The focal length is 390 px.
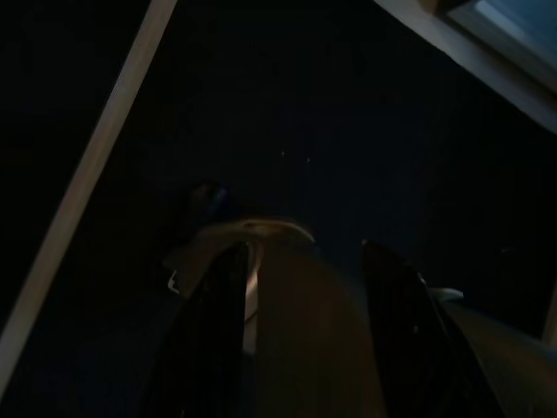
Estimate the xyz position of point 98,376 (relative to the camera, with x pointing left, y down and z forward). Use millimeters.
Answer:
(270, 251, 584)

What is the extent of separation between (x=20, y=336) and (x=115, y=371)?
0.460 ft

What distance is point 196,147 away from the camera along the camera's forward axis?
618mm

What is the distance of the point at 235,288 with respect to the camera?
8.7cm

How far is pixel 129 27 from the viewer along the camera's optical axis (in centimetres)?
59.6

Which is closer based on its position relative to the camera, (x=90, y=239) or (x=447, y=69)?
(x=90, y=239)

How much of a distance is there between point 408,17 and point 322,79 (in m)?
0.22

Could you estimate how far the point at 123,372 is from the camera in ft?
1.95

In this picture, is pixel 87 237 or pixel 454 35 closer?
pixel 87 237

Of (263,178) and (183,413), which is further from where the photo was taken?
(263,178)

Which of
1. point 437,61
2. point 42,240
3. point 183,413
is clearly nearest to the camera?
point 183,413

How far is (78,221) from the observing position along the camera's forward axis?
0.57 m

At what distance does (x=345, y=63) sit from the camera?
691 mm

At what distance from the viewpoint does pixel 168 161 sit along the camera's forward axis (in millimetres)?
608

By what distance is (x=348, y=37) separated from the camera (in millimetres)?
691

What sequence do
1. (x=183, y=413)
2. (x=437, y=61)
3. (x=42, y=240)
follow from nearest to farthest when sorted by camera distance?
(x=183, y=413) → (x=42, y=240) → (x=437, y=61)

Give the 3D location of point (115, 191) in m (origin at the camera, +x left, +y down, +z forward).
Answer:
(0.244, -0.027, 0.588)

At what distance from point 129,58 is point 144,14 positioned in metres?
0.07

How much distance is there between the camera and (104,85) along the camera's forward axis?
0.58m

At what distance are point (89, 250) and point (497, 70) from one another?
852 mm

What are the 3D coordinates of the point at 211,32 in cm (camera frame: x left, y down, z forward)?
(10.8, -28.5, 63.0)

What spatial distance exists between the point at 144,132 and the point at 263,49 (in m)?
0.24

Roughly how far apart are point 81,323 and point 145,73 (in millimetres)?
388
